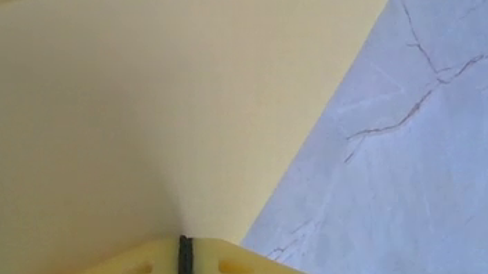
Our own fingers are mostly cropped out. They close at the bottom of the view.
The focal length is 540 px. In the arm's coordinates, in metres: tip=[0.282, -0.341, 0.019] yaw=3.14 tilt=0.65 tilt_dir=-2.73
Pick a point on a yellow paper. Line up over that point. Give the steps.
Yellow paper: at (130, 108)
Where the gripper would land: (177, 262)
Gap right in the picture: about -0.009 m
Gap up in the picture: about 0.029 m
Picture right, in the arm's axes = (cos(yaw), sin(yaw)) = (cos(3.14), sin(3.14)) = (-1.000, 0.002)
Picture up, in the arm's axes = (-sin(yaw), cos(yaw)) = (-0.002, -1.000)
Move = gap right * picture right + gap up * picture up = -0.009 * (-1.000, 0.002) + 0.029 * (-0.002, -1.000) = (0.009, -0.029) m
Target = tip + move = (0.282, -0.341) + (0.009, -0.029) = (0.291, -0.370) m
Length of the move = sqrt(0.009^2 + (-0.029)^2) = 0.030 m
Already lined up (within 0.02 m)? 0.030 >= 0.02, so no
